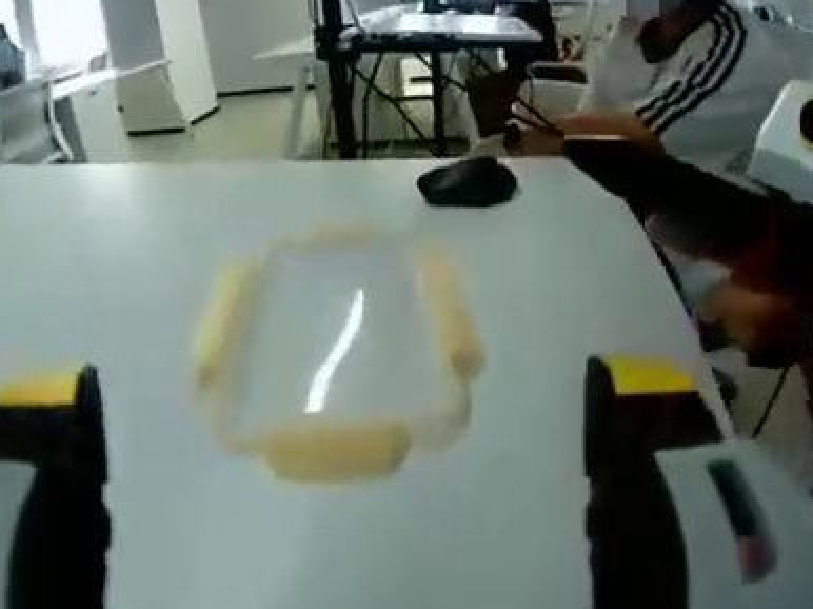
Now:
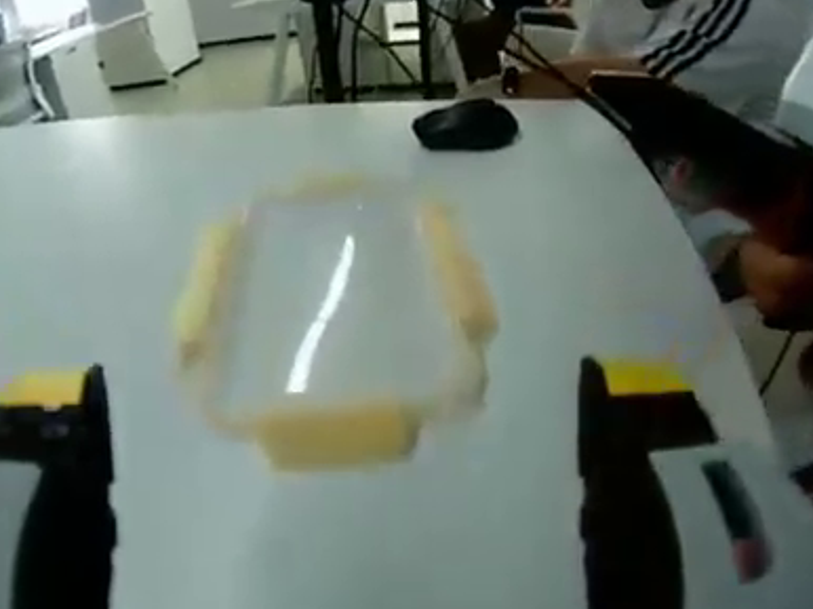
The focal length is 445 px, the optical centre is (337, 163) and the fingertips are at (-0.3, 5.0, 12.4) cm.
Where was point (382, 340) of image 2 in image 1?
[382, 372]
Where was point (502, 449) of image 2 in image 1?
[486, 468]
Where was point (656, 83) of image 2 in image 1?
[635, 142]
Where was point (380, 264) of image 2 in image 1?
[384, 306]
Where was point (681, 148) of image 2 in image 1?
[654, 204]
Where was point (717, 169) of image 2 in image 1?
[690, 220]
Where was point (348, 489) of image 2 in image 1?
[348, 502]
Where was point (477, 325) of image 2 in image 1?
[464, 360]
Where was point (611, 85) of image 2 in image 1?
[585, 151]
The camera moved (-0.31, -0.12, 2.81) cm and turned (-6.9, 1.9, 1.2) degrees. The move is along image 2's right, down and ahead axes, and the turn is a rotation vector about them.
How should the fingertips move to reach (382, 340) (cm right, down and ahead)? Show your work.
Same point in image 1: (382, 372)
Lens distortion: too large to triangulate
Depth by eye ~ 21.1 cm
Right of the camera ~ 2.3 cm
Down from the camera ~ 8.9 cm
From the fingertips = (right, down, depth) - fingertips = (2.3, 8.9, 21.1) - (-0.3, 5.0, 12.4) = (2.6, 3.9, 8.7) cm
If I closed now, would that point be between the fingertips? no
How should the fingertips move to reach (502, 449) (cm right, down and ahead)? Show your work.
Same point in image 1: (486, 468)
Lens distortion: too large to triangulate
Depth by eye ~ 14.5 cm
Right of the camera ~ 6.8 cm
Down from the camera ~ 11.7 cm
From the fingertips = (right, down, depth) - fingertips = (6.8, 11.7, 14.5) - (-0.3, 5.0, 12.4) = (7.1, 6.7, 2.1) cm
If I closed now, would that point be between the fingertips? no
